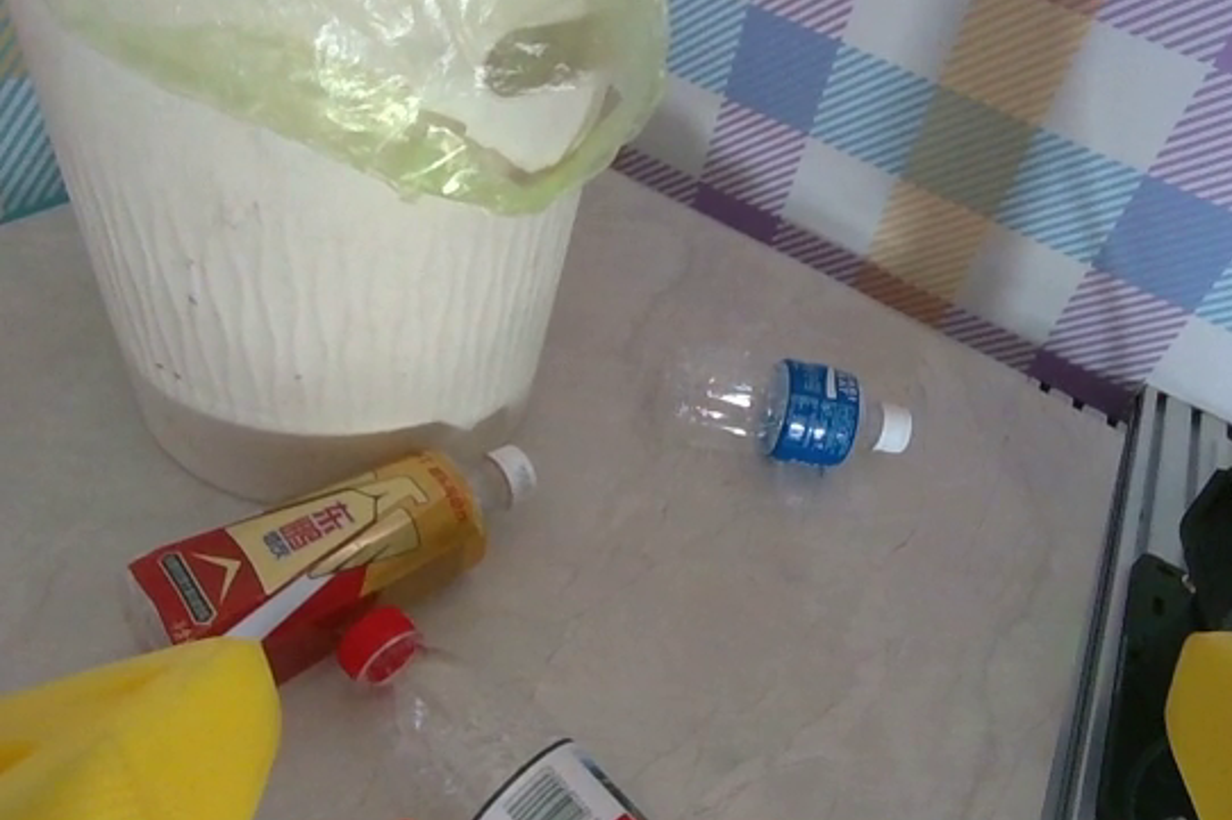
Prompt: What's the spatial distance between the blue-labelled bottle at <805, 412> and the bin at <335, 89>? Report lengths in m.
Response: 0.328m.

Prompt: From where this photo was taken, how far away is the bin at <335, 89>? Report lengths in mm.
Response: 295mm.

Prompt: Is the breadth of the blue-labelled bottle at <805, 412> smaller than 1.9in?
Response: No.

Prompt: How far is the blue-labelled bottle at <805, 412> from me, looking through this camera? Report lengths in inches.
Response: 21.2in.

